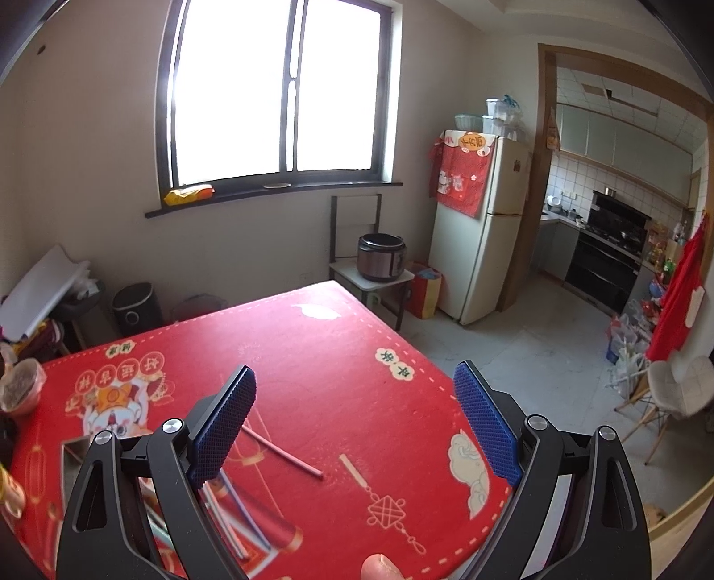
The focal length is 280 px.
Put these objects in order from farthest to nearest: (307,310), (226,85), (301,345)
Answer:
(226,85) > (307,310) > (301,345)

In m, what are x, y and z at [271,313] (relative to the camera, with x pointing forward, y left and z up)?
(0.732, 0.220, -0.046)

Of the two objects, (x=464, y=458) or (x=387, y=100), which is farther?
(x=387, y=100)

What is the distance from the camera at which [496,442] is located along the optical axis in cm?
7.6

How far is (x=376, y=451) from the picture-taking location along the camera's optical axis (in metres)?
0.406

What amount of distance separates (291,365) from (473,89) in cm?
241.7

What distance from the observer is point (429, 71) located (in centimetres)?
140.3

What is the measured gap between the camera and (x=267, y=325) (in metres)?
0.685

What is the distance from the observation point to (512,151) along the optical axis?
1.313 metres

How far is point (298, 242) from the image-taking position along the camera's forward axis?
155.5cm

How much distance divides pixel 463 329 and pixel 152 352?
6.202 feet

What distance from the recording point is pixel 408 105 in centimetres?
149.4

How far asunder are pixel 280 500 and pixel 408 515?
19.1 cm

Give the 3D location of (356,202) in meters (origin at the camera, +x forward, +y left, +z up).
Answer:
(1.643, -0.025, 0.580)

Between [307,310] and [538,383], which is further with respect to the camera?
[538,383]

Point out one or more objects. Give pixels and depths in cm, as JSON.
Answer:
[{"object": "cloth", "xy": [321, 356], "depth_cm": 60.1}, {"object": "pink chopstick", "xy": [286, 455], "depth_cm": 38.6}, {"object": "rice cooker", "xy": [381, 256], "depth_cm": 144.3}]

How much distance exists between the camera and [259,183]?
53.78 inches

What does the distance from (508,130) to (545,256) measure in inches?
82.66
